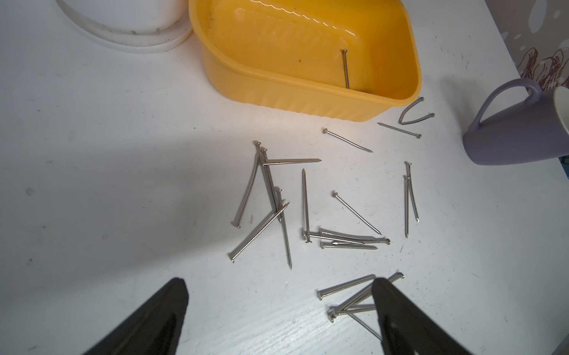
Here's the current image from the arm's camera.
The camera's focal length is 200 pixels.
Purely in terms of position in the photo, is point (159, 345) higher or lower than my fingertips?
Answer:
Point (159, 345) is lower in the photo.
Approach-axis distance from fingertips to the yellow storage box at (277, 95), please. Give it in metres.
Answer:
0.146 metres forward.
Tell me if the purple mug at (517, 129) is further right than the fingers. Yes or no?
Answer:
Yes
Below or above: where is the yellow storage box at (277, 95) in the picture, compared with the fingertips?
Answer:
In the picture, the yellow storage box at (277, 95) is above the fingertips.
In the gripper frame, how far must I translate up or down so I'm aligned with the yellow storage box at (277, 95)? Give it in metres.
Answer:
0.064 metres up.
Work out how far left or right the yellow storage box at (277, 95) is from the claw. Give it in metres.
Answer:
0.004 metres left.
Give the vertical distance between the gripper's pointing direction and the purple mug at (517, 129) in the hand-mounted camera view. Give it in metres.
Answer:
Go 0.019 metres up.
